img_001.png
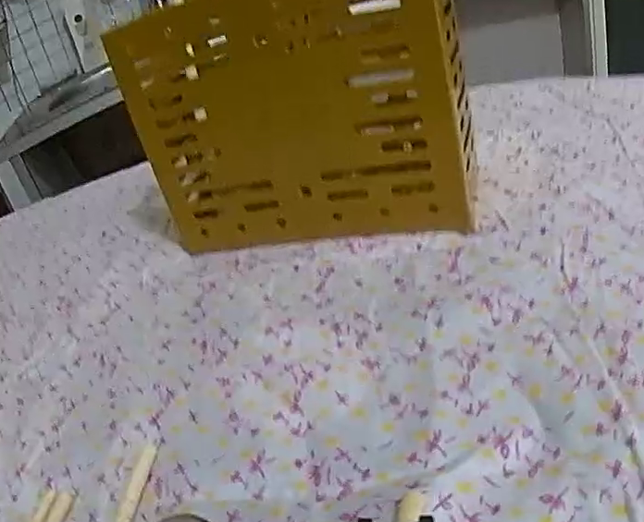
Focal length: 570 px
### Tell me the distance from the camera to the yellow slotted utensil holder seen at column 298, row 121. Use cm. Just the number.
24.5

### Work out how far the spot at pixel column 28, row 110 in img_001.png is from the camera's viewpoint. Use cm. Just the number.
112.5

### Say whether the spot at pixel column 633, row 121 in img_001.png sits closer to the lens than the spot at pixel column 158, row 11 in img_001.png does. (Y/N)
N.

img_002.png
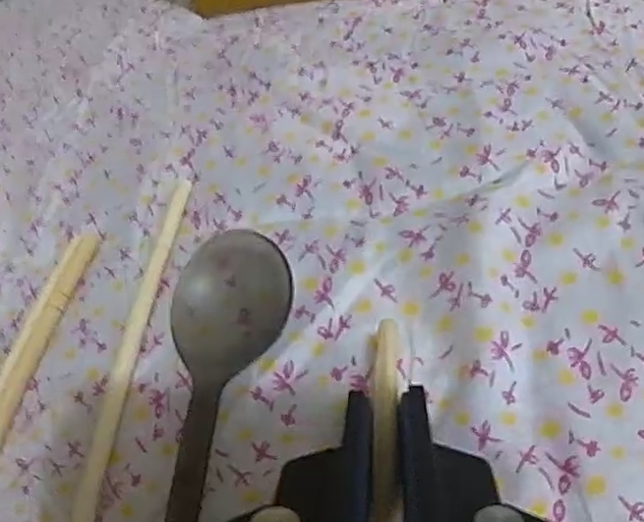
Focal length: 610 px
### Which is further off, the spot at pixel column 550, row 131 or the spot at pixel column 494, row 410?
spot at pixel column 550, row 131

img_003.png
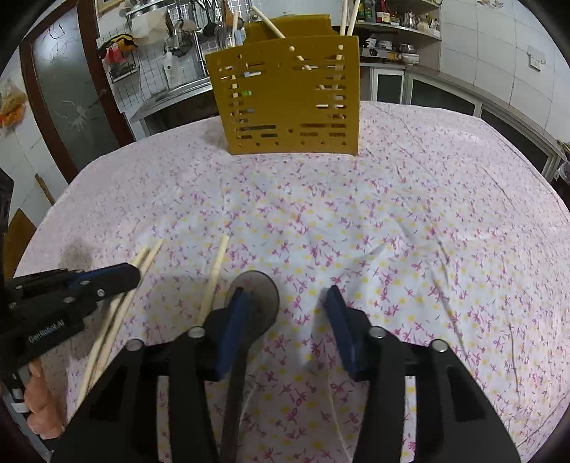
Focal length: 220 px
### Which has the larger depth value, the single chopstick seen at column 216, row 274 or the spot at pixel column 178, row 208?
spot at pixel column 178, row 208

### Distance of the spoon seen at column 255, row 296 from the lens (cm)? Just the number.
11.8

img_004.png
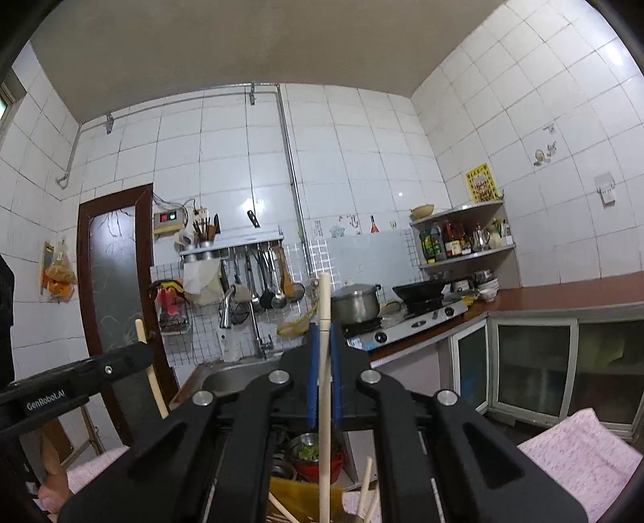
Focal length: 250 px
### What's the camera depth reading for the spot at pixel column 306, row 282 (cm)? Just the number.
141.4

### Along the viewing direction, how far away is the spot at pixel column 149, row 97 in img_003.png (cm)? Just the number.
95.3

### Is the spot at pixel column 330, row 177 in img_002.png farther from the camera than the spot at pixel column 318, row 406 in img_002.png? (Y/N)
Y.

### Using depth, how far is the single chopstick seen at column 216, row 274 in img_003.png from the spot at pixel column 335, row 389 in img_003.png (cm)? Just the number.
10.1

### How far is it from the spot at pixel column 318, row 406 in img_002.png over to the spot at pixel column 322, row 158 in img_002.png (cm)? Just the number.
8.6

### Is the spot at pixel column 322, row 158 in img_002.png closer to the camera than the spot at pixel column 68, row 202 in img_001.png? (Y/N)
Y.

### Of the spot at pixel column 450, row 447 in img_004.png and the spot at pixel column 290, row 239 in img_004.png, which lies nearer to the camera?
spot at pixel column 450, row 447 in img_004.png

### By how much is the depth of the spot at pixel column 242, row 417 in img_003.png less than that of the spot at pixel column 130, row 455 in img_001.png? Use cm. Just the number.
10.6

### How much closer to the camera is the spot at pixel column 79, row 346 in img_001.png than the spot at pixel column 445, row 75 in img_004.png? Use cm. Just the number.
122.2

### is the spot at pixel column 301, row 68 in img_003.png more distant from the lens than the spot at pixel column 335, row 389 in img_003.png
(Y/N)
Y.

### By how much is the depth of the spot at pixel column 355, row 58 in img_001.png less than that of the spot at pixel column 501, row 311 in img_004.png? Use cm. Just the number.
78.4

